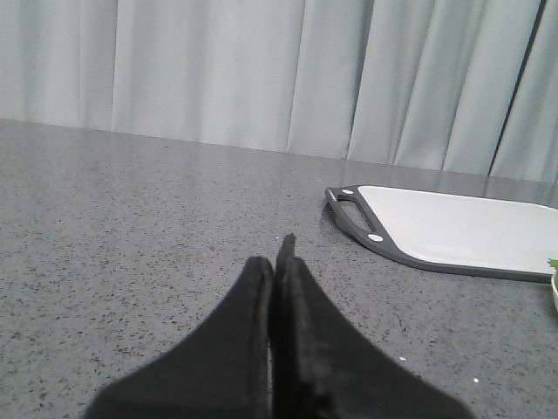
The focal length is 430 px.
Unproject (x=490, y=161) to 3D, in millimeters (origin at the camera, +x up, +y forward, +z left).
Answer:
(56, 828, -405)

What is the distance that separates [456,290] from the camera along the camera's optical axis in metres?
0.366

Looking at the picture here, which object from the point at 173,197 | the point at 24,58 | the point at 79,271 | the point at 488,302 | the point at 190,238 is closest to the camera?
the point at 79,271

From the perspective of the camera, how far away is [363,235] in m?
0.433

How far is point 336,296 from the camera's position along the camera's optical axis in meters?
0.330

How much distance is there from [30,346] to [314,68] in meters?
0.626

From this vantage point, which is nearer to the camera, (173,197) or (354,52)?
(173,197)

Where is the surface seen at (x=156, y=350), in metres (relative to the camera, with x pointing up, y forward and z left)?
(-0.093, 0.249, 0.071)

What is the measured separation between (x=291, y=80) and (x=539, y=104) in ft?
1.517

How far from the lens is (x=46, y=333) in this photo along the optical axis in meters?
0.251

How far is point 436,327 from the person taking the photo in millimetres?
308

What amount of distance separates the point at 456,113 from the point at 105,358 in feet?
2.450

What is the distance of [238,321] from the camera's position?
8.0 centimetres

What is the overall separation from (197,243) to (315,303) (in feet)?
1.013

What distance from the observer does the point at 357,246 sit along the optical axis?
42.5 centimetres

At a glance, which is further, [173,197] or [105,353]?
[173,197]

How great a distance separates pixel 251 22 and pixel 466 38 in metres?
0.382

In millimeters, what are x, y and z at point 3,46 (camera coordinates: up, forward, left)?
(238, 715, 458)

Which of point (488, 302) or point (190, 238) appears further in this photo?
point (190, 238)

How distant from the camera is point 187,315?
0.283m

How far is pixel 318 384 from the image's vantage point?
6.0cm

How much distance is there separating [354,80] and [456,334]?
0.549 metres

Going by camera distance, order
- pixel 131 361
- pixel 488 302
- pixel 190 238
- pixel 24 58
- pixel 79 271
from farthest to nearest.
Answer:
1. pixel 24 58
2. pixel 190 238
3. pixel 488 302
4. pixel 79 271
5. pixel 131 361
